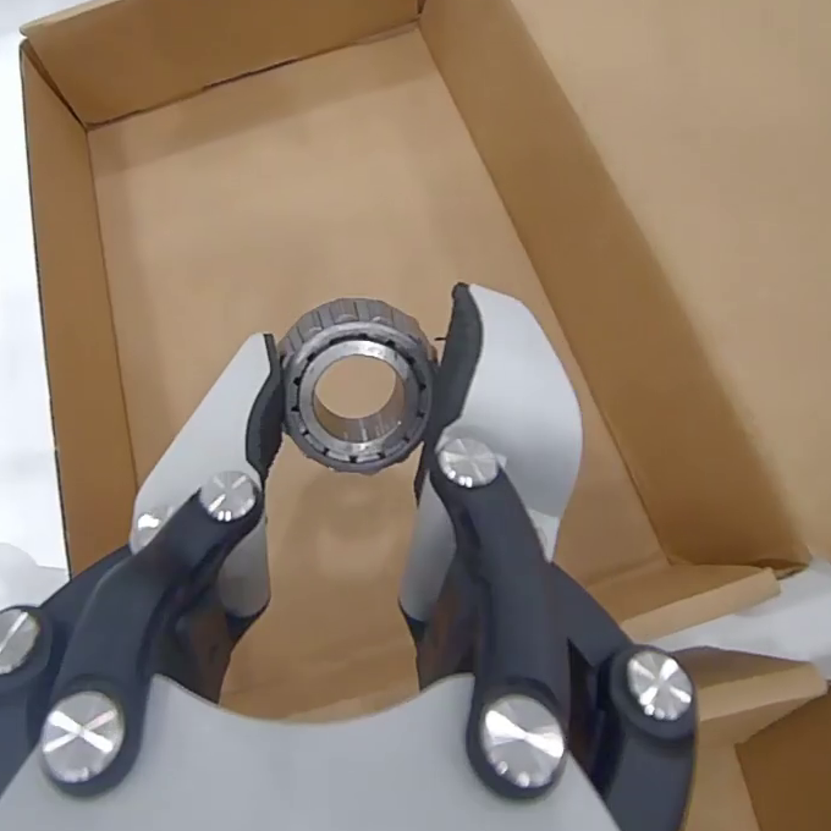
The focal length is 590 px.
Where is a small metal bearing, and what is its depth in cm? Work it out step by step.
Position in the image: (345, 326)
Opposite edges: (357, 298), (357, 472)
Span in the image = 472 − 298 = 174 px
Real span ≈ 3.9 cm
Depth = focal length × real span ÷ span in the image = 590 × 3.9 ÷ 174 = 13.2 cm
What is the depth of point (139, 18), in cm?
28.0
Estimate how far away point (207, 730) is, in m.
0.059
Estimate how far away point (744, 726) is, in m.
0.163
